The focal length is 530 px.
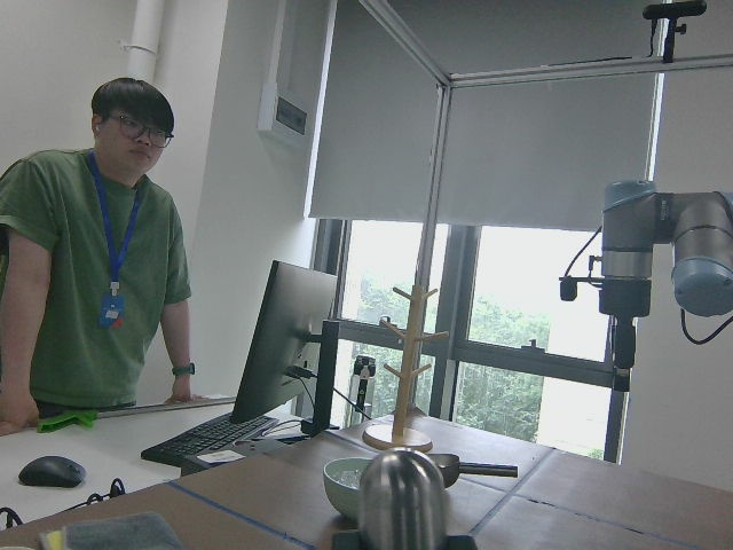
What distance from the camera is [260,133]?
274.2 centimetres

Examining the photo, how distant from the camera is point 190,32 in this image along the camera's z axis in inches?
99.45

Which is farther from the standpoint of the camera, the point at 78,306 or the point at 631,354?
the point at 78,306

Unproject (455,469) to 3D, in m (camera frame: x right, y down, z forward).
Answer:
(0.145, 0.315, 0.879)

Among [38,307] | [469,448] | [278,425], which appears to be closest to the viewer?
[469,448]

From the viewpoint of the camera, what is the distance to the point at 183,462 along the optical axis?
0.965m

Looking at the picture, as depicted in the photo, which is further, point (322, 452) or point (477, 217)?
point (477, 217)

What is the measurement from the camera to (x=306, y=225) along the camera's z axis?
3.192 metres

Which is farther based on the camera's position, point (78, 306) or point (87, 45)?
point (87, 45)

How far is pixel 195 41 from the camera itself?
2.508 meters

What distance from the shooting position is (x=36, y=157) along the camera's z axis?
128.1cm

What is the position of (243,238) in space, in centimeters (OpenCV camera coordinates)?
(-62.8, -19.9, 270.8)

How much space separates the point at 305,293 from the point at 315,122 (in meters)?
2.165

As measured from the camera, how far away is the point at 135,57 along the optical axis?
2509mm

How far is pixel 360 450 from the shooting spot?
3.428 feet

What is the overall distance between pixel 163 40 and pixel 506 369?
2.423 meters

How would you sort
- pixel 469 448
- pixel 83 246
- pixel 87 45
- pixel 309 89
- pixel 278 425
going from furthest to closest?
pixel 309 89
pixel 87 45
pixel 278 425
pixel 83 246
pixel 469 448

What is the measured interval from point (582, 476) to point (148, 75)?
8.211ft

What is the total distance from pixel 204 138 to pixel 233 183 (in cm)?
26.1

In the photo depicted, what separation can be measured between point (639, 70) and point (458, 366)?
2021 mm

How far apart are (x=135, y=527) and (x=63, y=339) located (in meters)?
0.881

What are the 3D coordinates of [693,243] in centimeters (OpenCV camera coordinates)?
(43.1, -4.6, 70.3)

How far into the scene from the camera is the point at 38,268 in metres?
1.248
